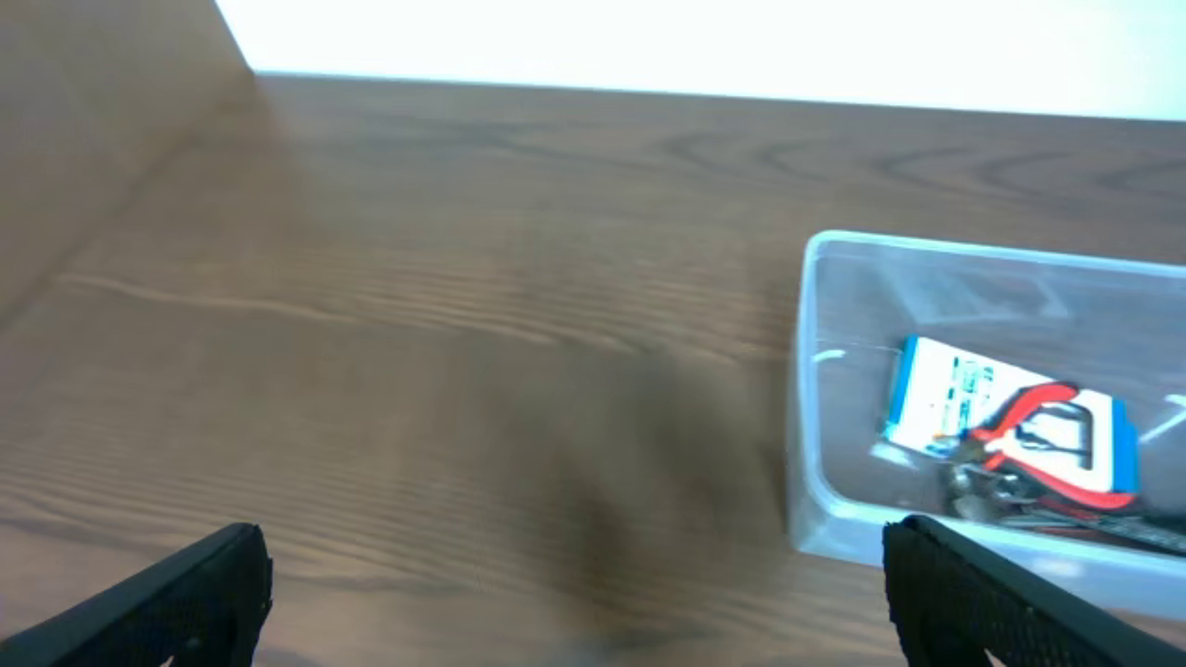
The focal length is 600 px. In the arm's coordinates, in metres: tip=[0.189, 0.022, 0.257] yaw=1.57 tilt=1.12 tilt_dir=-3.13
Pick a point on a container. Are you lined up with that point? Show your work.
Container: pixel (1077, 317)
Where the gripper would land if lowered vertically: below the picture
Gap right in the picture ≈ 0.318 m
Gap up in the picture ≈ 0.228 m
Picture right, in the arm's axes = (cos(yaw), sin(yaw)) = (cos(1.57), sin(1.57)) = (0.001, 1.000)
Picture up, in the arm's axes = (-sin(yaw), cos(yaw)) = (-1.000, 0.001)
Move = gap right × picture right + gap up × picture up = 0.318 × (0.001, 1.000) + 0.228 × (-1.000, 0.001) = (-0.228, 0.318) m
Target = tip + move = (0.189, 0.022) + (-0.228, 0.318) = (-0.039, 0.340) m
Length of the move = √((-0.228)² + 0.318²) = 0.391 m
Lined up (within 0.02 m)? 0.391 ≥ 0.02, so no
